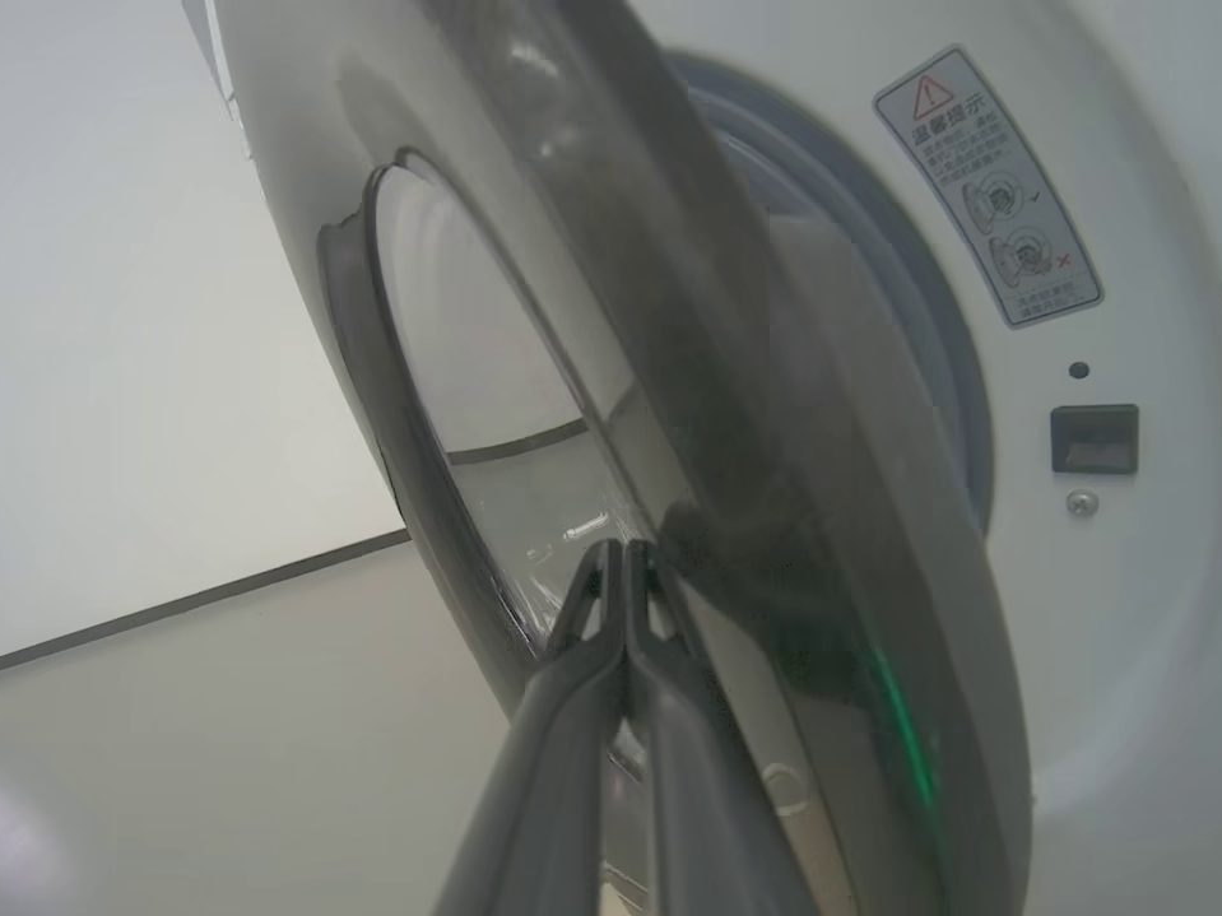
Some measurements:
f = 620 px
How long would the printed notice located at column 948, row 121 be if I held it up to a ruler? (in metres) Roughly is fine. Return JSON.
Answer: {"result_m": 0.08}
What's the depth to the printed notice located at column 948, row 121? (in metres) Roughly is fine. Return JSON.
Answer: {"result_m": 0.17}
